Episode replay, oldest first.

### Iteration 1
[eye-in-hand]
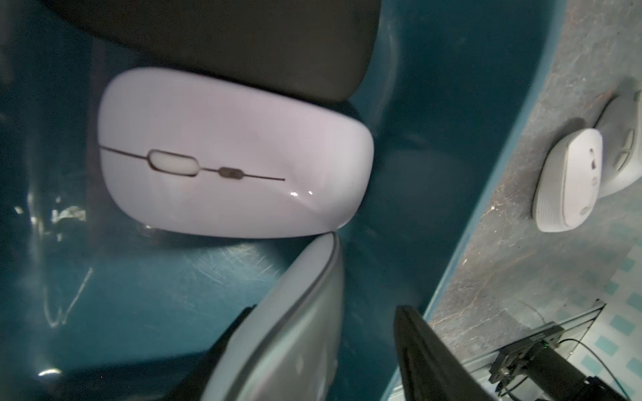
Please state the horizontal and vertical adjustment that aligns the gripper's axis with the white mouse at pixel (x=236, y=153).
3.2cm to the left / 6.4cm up.
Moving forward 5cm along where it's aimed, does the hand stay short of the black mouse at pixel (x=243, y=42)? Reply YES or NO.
NO.

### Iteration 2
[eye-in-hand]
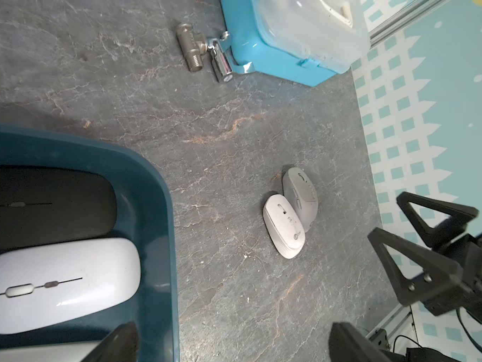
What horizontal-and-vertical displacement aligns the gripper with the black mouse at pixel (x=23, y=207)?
15.7cm to the left / 0.6cm up.
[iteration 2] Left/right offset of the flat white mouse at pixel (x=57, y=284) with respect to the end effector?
13.4cm to the left.
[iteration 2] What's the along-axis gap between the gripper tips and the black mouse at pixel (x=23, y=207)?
9.8cm.
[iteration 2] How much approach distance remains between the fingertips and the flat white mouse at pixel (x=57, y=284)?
7.5cm.
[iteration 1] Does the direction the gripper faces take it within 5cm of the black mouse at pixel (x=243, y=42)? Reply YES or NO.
NO.
